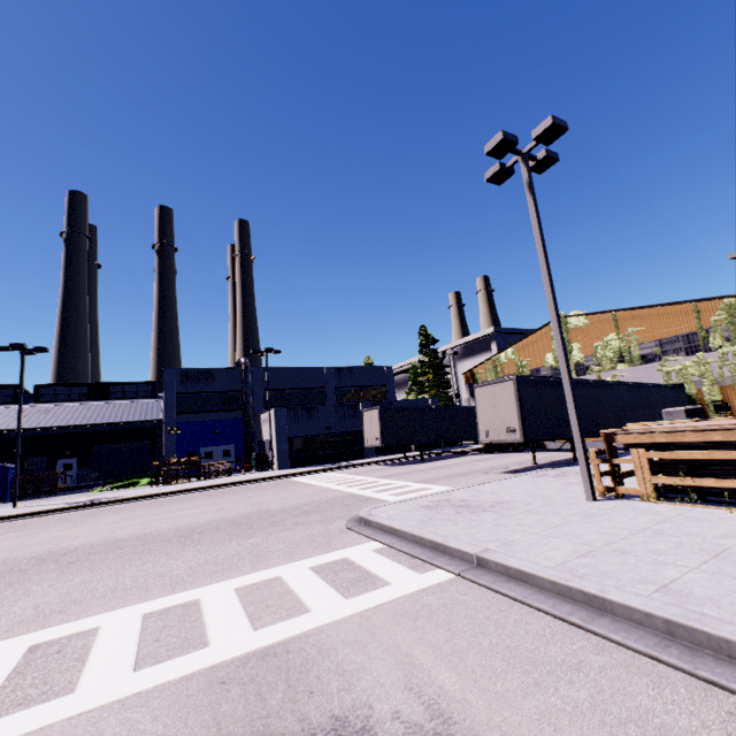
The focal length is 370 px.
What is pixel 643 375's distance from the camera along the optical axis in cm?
2491

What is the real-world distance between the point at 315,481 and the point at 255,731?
1879cm

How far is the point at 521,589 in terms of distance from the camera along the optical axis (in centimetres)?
529

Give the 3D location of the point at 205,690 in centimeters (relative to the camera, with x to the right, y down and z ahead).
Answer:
(-173, 344, 392)

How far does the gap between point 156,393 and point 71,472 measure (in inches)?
428

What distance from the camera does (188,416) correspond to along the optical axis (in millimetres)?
34469

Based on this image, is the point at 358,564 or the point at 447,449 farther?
the point at 447,449

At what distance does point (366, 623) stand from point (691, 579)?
4203 mm

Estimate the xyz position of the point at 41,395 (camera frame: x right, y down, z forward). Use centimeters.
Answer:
(-3367, 279, 3800)

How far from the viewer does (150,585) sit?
23.7 feet

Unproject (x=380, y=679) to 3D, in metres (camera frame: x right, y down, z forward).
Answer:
(0.12, 3.22, 3.81)

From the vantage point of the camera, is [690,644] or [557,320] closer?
[690,644]

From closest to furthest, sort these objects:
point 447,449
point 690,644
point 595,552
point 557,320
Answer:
point 690,644
point 595,552
point 557,320
point 447,449

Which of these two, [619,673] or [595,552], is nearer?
[619,673]

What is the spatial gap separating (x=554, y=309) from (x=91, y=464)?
4310 centimetres

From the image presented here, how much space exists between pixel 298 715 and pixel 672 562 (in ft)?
17.3

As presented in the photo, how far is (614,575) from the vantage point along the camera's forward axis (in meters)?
4.98

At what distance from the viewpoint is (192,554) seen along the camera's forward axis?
9.07 metres

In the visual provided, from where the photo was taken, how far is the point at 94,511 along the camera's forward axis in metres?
18.8

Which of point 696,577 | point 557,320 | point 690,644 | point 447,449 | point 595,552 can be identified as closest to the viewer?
point 690,644

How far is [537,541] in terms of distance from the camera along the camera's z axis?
666 cm

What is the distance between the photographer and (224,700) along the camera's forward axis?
373 cm

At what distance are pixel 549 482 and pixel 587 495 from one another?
3083 mm
